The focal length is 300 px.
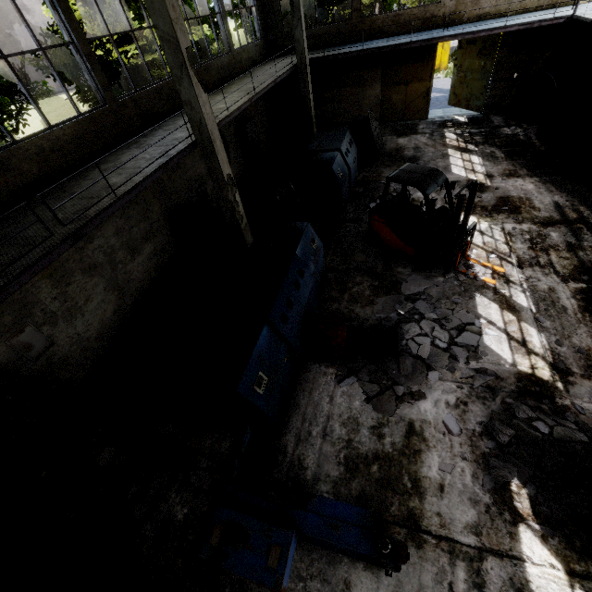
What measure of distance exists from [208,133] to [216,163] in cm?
73

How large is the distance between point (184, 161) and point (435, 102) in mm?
19068

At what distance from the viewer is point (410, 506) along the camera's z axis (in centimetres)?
489

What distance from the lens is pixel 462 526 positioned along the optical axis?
461 cm

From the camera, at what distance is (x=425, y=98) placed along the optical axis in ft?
55.1

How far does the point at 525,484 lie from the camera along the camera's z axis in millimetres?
4836

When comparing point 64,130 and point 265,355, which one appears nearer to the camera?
point 265,355

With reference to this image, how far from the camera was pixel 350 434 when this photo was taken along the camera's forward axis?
583 cm

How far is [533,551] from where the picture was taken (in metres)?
4.29

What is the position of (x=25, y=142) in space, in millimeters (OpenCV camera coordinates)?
(-5731, -3243, 6270)

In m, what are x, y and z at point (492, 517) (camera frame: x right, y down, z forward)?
(3.07, 3.46, 4.63)

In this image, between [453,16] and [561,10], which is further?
[453,16]

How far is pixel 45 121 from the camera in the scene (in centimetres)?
667

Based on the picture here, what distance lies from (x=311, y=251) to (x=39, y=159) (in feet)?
21.4

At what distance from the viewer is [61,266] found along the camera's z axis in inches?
281

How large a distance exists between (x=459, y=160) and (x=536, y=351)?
10.1 metres

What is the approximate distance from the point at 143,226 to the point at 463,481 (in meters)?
10.3

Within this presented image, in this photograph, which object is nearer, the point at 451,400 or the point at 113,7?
the point at 451,400

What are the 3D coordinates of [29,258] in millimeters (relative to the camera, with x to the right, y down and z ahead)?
(-4043, -568, 4484)

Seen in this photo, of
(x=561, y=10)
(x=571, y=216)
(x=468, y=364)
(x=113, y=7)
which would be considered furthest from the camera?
(x=113, y=7)

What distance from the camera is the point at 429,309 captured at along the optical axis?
766cm

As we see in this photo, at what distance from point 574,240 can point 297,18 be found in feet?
45.9

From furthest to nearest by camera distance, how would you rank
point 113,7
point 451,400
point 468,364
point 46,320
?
point 113,7, point 46,320, point 468,364, point 451,400
